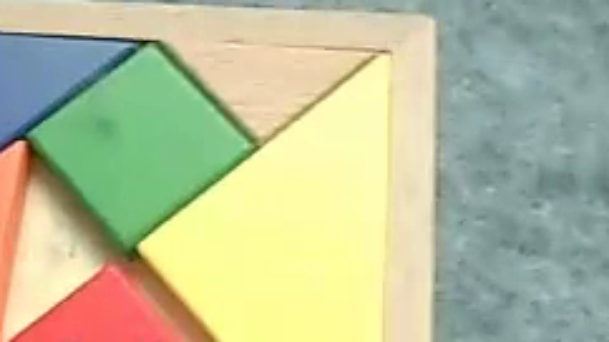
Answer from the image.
<question>how wide the green square is?
[a] 34 millimetres [b] 22 millimetres [c] 53 millimetres [d] 82 millimetres</question>
<answer>[a]</answer>
<question>depth of the green square
[a] 468 millimetres [b] 118 millimetres [c] 59 millimetres [d] 235 millimetres</question>
<answer>[d]</answer>
<question>What's the camera's distance to the yellow triangle @ (278, 255)?
[a] 107 millimetres [b] 51 millimetres [c] 462 millimetres [d] 222 millimetres</question>
<answer>[d]</answer>
